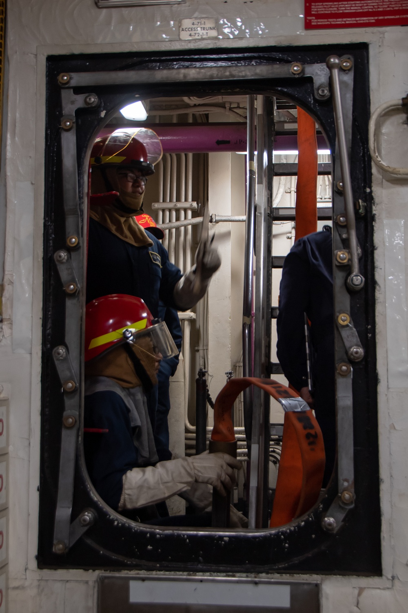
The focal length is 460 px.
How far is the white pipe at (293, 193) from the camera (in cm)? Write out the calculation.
Endpoints: (294, 176), (292, 206)
Actual span ≈ 31.6 cm
Span in pixels = sqrt((294 - 292)^2 + (206 - 176)^2) = 30 px
Depth = focal length * actual span / span in pixels = 460 * 31.6 / 30 = 484.5 cm
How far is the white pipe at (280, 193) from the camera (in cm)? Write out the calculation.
Endpoints: (284, 176), (275, 206)
Actual span ≈ 32.6 cm
Span in pixels = sqrt((284 - 275)^2 + (206 - 176)^2) = 31 px
Depth = focal length * actual span / span in pixels = 460 * 32.6 / 31 = 483.7 cm
